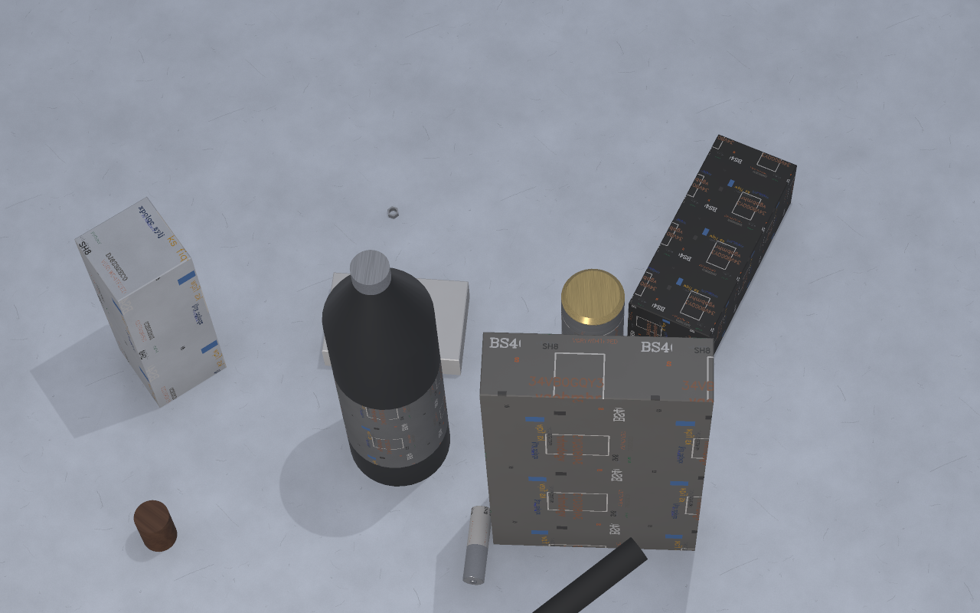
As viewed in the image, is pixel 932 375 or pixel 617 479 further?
pixel 932 375

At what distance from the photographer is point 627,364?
160.0 centimetres

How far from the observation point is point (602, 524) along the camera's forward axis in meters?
1.801

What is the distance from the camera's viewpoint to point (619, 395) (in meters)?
1.589

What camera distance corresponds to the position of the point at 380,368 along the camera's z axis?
1679 millimetres

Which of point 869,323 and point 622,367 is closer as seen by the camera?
point 622,367

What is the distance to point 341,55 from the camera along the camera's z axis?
6.869 ft

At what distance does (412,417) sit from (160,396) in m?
0.266

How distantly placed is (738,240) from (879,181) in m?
0.182

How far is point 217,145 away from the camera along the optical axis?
6.729 feet

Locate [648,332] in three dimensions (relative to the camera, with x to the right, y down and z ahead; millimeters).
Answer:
(139, 22, 1910)

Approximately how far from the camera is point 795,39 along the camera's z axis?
6.835ft

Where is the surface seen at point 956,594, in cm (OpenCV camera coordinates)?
(38.9, 24.0, 181.7)

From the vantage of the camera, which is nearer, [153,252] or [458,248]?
[153,252]

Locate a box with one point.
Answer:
(596, 438)

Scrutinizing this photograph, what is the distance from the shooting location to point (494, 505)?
1.776 meters

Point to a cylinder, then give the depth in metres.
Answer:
[155,526], 1.826 metres

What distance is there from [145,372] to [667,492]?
0.462m

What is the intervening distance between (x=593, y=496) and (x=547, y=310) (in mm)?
257
